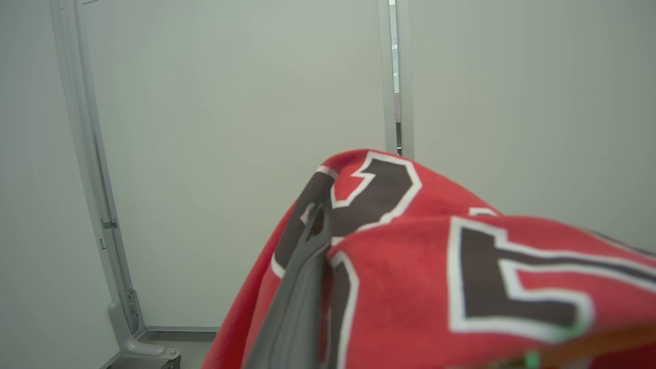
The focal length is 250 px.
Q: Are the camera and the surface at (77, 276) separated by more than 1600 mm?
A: No.
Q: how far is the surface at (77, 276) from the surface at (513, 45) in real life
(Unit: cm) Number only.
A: 138.2
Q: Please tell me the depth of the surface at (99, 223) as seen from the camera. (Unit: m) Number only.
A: 0.758
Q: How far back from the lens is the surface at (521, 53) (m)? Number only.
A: 0.666
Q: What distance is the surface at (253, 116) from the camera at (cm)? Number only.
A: 76.2
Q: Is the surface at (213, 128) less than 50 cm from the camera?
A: No.
